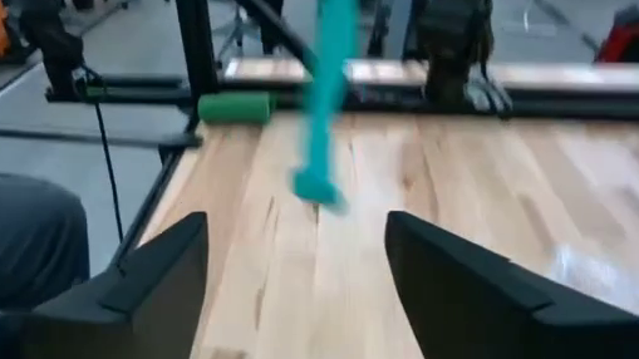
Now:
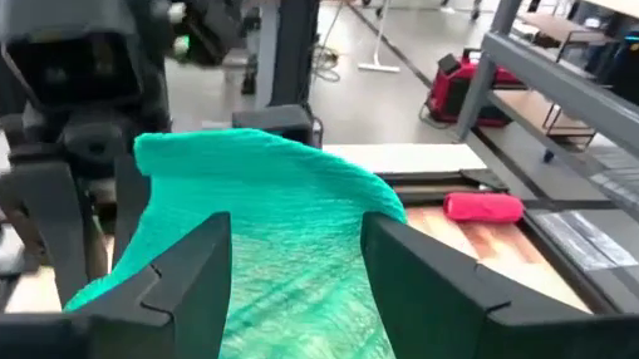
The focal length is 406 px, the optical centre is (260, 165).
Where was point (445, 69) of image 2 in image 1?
[624, 22]
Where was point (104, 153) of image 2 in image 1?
out of view
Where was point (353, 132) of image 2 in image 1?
hidden
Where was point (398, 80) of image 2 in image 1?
[552, 42]
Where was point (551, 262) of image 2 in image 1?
out of view
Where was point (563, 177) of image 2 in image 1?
out of view
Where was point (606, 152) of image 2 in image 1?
out of view
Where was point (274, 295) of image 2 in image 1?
out of view
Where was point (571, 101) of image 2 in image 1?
out of view
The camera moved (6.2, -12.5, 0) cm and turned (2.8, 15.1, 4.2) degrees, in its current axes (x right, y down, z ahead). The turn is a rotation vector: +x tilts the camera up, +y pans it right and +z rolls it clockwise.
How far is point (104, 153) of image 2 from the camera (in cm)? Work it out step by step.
Same point in image 1: out of view, so can't triangulate
Depth ≈ 16.1 cm
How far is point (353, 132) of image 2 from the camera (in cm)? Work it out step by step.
Same point in image 1: hidden, so can't triangulate
Depth ≈ 240.5 cm
